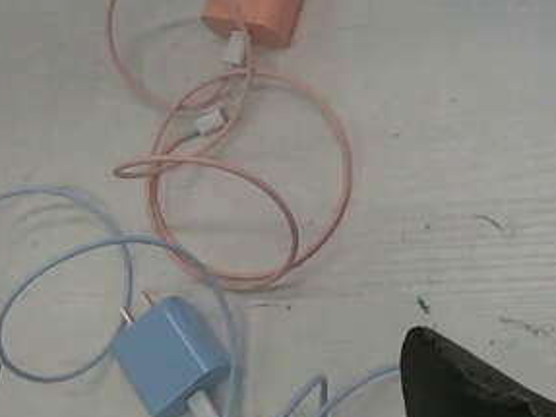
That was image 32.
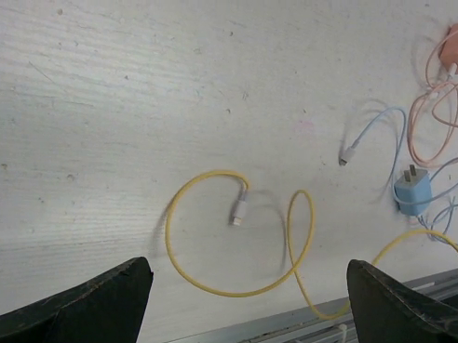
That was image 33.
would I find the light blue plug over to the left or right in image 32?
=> left
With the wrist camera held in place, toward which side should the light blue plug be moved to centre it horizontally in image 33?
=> left
